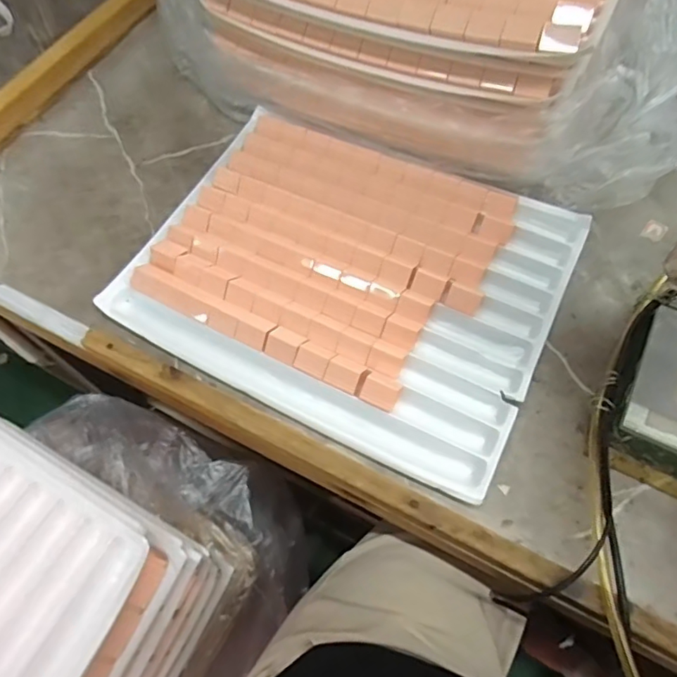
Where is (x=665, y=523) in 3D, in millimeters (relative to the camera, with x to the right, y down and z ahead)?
(257, 145, 412)

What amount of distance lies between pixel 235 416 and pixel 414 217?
262 mm

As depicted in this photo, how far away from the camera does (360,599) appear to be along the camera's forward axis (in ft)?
1.535

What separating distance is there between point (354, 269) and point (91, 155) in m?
0.349

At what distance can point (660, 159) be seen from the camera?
0.540 meters

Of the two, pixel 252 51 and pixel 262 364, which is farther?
pixel 252 51

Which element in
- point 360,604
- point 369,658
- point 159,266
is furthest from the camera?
point 159,266

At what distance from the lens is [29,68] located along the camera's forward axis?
2.025 feet

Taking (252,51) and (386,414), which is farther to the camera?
(252,51)

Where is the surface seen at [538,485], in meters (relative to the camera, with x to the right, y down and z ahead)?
(0.164, 0.121, 0.431)

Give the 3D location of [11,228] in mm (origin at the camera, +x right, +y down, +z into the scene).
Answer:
(-351, -118, 561)

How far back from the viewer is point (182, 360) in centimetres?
48.4

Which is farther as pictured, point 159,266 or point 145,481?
point 145,481

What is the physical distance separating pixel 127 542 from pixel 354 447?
18.9 centimetres

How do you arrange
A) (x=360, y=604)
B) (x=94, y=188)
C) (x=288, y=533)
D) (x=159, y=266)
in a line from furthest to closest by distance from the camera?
1. (x=288, y=533)
2. (x=94, y=188)
3. (x=159, y=266)
4. (x=360, y=604)

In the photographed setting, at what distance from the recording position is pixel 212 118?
639mm

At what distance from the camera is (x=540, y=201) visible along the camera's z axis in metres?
0.539

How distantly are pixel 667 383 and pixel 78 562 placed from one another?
0.472 metres

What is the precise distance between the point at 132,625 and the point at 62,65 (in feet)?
2.032

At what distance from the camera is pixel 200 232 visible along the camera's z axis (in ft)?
1.734

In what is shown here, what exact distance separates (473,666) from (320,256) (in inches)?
15.36

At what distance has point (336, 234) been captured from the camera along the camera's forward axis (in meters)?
0.530

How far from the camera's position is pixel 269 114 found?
1.962ft
